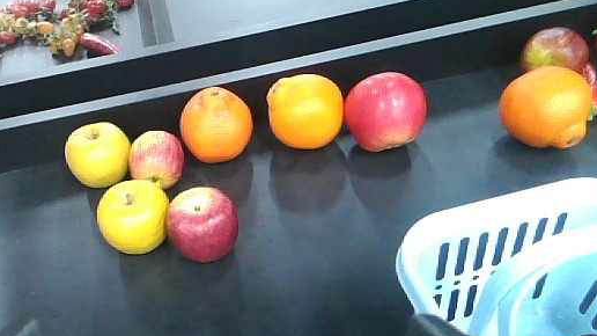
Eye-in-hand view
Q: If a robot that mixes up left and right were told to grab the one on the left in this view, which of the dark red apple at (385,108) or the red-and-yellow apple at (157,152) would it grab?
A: the dark red apple
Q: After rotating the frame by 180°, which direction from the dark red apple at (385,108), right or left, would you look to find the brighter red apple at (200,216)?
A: right
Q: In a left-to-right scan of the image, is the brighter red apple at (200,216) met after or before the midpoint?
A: before
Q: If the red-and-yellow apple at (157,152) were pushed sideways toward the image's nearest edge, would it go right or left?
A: left
